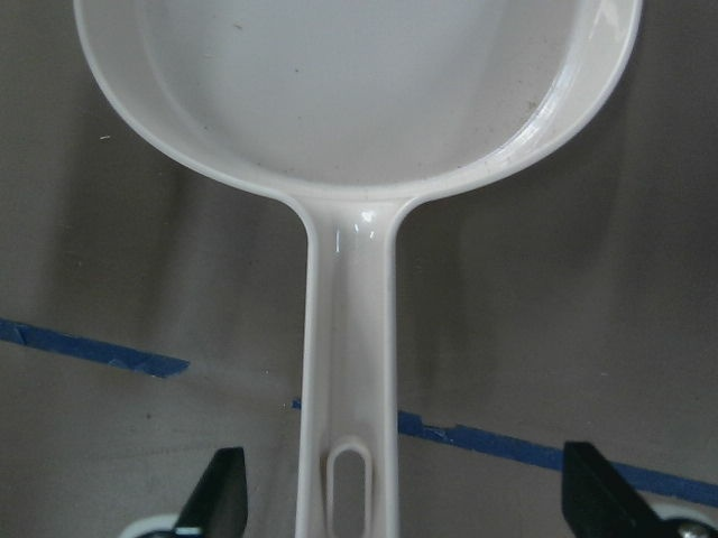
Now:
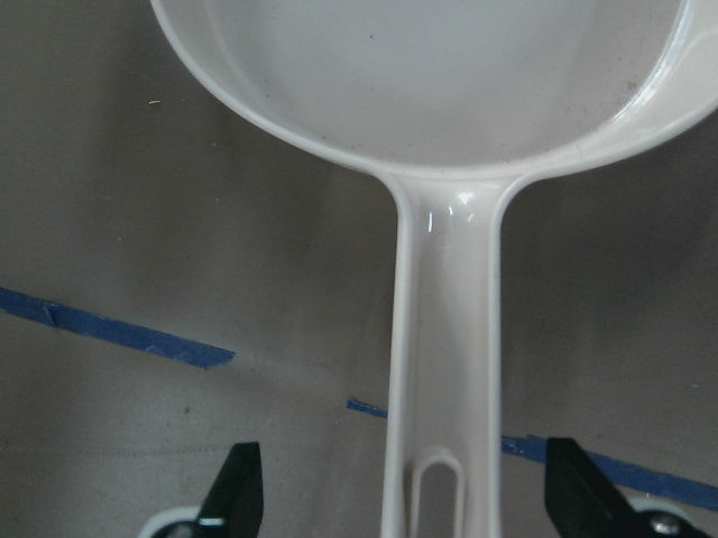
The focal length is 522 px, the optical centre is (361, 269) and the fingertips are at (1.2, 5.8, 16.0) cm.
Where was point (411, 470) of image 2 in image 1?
[326, 458]
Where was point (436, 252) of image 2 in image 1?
[347, 267]
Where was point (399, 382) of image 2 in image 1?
[313, 383]
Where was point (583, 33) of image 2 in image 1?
[486, 59]
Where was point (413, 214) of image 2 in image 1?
[319, 234]
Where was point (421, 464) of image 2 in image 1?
[334, 453]
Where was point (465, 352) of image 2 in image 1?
[370, 354]
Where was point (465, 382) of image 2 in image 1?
[370, 380]
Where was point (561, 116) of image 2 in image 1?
[470, 135]
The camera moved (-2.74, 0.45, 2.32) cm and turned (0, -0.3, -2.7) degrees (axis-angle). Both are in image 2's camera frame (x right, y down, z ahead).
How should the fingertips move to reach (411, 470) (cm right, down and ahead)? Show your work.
Match in image 1: (326, 458)
Lens distortion: small
With the camera's turn undone = (326, 458) rotated by (0, 0.3, 2.7) degrees = (320, 456)
Shift in x = 320 − 411 = -91 px
Pixels from centre = 320 − 361 = -41 px
Depth = (focal length × move right − pixels from centre × move ahead) / shift = (522 × (-2.74) − (-41) × 2.32) / (-91) = (-1430.28 − (-95.12)) / (-91) = -1335.16 / (-91) = 14.7 cm
Right of the camera = (x − centre x) × depth / focal length = (411 − 361) × 14.7 / 522 = 1.4 cm
Down from the camera = (y − centre y) × depth / focal length = (470 − 269) × 14.7 / 522 = 5.7 cm
Offset = (right, down, depth) − fingertips = (1.4, 5.7, 14.7) − (1.2, 5.8, 16.0) = (0.2, -0.1, -1.3) cm
Between the fingers? yes
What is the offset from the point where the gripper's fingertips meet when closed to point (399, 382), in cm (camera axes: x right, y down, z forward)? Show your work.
Match in image 1: (313, 383)
Lens distortion: small
With the camera's turn undone = (313, 383) rotated by (0, 0.3, 2.7) degrees = (310, 381)
Shift in x = 310 − 399 = -89 px
Pixels from centre = 310 − 361 = -51 px
Depth = (focal length × move right − pixels from centre × move ahead) / shift = (522 × (-2.74) − (-51) × 2.32) / (-89) = (-1430.28 − (-118.32)) / (-89) = -1311.96 / (-89) = 14.7 cm
Right of the camera = (x − centre x) × depth / focal length = (399 − 361) × 14.7 / 522 = 1.1 cm
Down from the camera = (y − centre y) × depth / focal length = (382 − 269) × 14.7 / 522 = 3.2 cm
Offset = (right, down, depth) − fingertips = (1.1, 3.2, 14.7) − (1.2, 5.8, 16.0) = (-0.1, -2.6, -1.3) cm
Between the fingers? no
